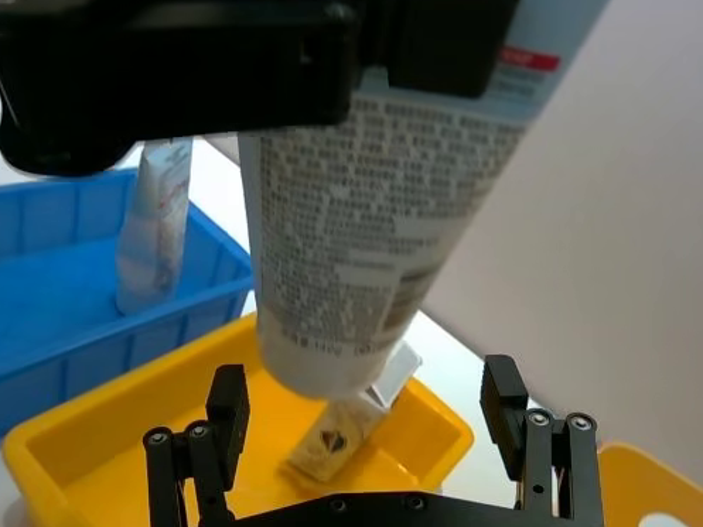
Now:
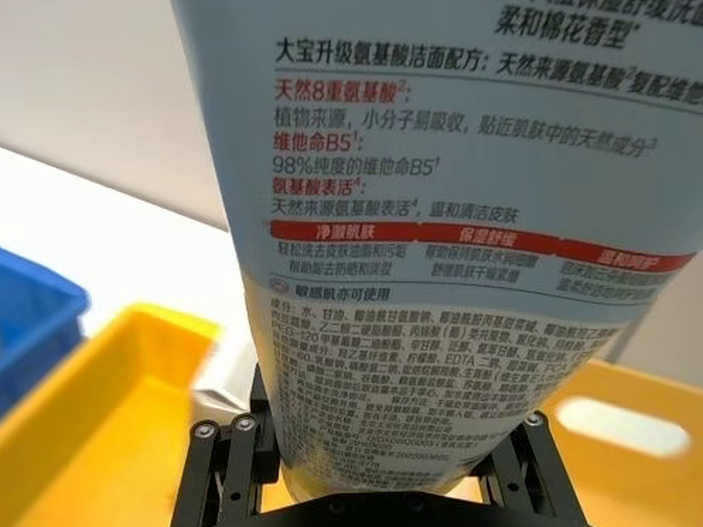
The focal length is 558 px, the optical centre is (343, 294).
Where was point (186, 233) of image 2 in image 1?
hidden
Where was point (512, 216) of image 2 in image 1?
out of view
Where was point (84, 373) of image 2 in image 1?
[244, 335]
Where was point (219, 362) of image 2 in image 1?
hidden
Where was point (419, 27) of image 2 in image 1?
out of view
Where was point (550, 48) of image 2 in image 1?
out of view
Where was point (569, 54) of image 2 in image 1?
out of view
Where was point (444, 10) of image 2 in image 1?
out of view
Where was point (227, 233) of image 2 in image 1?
hidden
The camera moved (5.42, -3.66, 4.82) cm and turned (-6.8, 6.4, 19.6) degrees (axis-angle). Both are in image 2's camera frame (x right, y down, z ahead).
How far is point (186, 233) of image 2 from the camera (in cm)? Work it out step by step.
Match in image 1: hidden, so can't triangulate
Estimated depth ≈ 56.0 cm
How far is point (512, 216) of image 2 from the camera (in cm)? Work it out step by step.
Match in image 1: out of view, so can't triangulate
Estimated depth ≈ 7.3 cm
